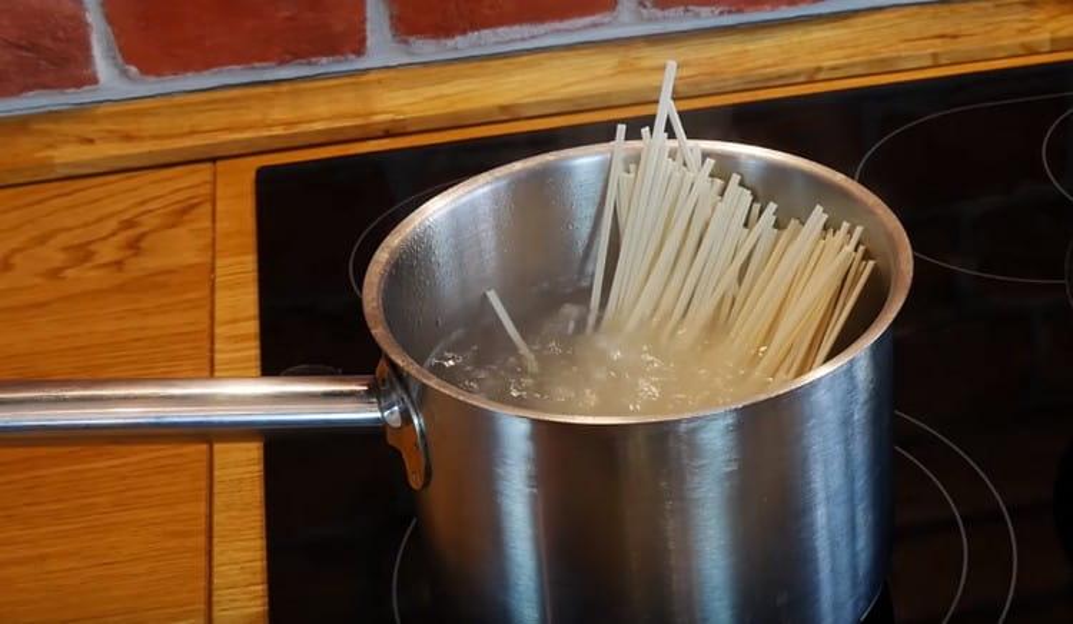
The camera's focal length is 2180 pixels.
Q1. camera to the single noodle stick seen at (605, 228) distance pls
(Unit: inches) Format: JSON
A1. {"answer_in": 30.0}

